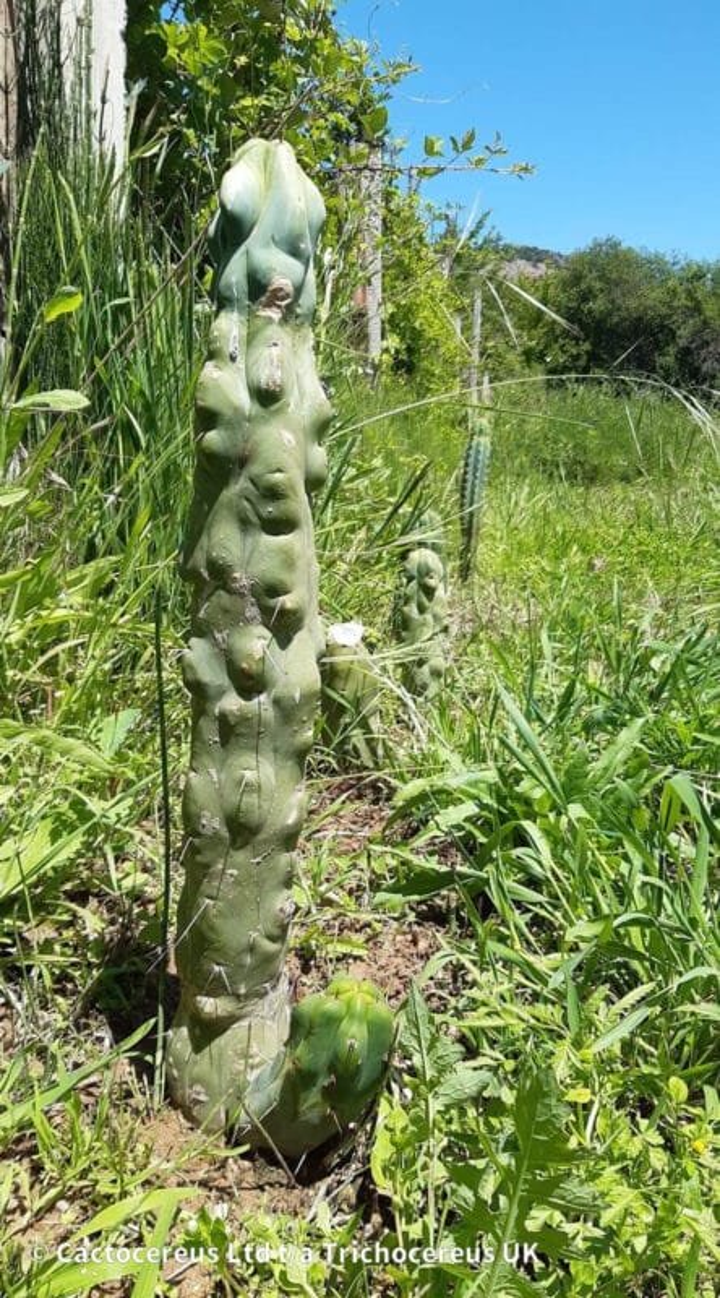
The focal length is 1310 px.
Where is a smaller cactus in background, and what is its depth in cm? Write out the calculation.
Location: (474, 482)
Endpoints: (464, 580), (485, 377)
Apparent size = √((485 - 464)² + (580 - 377)²) = 204 px
True size ≈ 34.0 cm
Distance = focal length × true size / apparent size = 1310 × 34.0 / 204 = 218.3 cm
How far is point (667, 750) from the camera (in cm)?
126.6
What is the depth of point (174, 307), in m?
1.428
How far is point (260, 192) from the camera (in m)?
0.754
